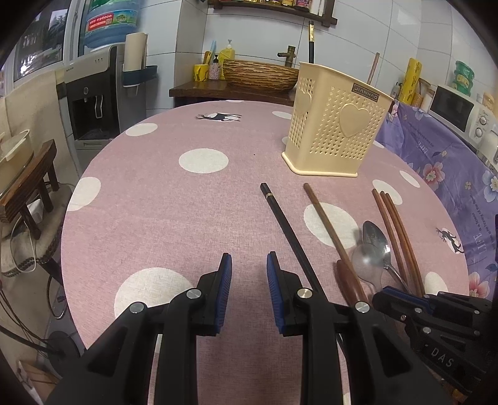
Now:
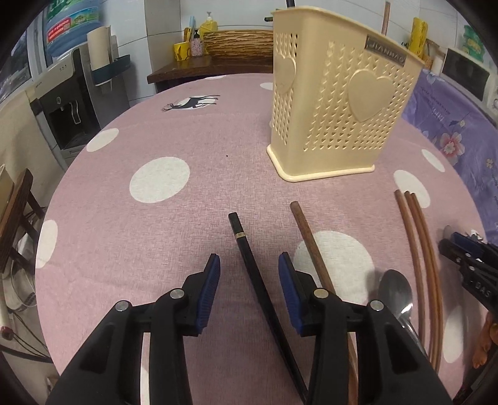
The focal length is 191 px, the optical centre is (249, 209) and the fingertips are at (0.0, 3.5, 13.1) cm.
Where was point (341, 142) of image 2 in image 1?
[334, 150]
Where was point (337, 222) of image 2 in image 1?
[331, 200]
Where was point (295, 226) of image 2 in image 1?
[304, 196]
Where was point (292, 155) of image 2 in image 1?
[302, 155]
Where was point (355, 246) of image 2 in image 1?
[344, 214]
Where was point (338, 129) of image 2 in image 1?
[332, 141]
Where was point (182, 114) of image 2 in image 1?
[214, 123]
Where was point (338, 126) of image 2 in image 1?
[332, 139]
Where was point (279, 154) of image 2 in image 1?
[292, 156]
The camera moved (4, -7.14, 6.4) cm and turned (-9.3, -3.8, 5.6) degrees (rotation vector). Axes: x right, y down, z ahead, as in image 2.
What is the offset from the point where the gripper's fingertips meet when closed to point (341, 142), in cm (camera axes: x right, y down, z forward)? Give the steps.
In image 1: (334, 150)
Lens distortion: large, but it mostly cancels out here
With the camera's turn undone = (334, 150) rotated by (9.3, 3.8, -5.6) degrees = (348, 101)
Disparity in y = 101 - 142 = -41 px
Pixels from centre = 101 - 209 = -108 px
Depth = (focal length * move down - pixels from centre * move ahead) / disparity = (191 * (-7.14) - (-108) * 6.4) / (-41) = (-1363.74 - (-691.2)) / (-41) = -672.54 / (-41) = 16.4 cm
Right of the camera ≈ 9.1 cm
Down from the camera ≈ -6.5 cm
Offset = (right, down, depth) - fingertips = (9.1, -6.5, 16.4) - (0.0, 3.5, 13.1) = (9.1, -10.0, 3.3) cm
Would closing now pinch that exact spot? no
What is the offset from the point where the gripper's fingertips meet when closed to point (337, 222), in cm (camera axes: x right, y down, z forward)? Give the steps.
In image 1: (331, 200)
Lens distortion: small
With the camera's turn undone = (331, 200) rotated by (9.3, 3.8, -5.6) degrees = (346, 158)
Disparity in y = 158 - 222 = -64 px
Pixels from centre = 158 - 209 = -51 px
Depth = (focal length * move down - pixels from centre * move ahead) / disparity = (191 * (-7.14) - (-51) * 6.4) / (-64) = (-1363.74 - (-326.4)) / (-64) = -1037.34 / (-64) = 16.2 cm
Right of the camera ≈ 8.0 cm
Down from the camera ≈ 1.2 cm
Offset = (right, down, depth) - fingertips = (8.0, 1.2, 16.2) - (0.0, 3.5, 13.1) = (8.0, -2.3, 3.1) cm
Would closing now pinch that exact spot? no
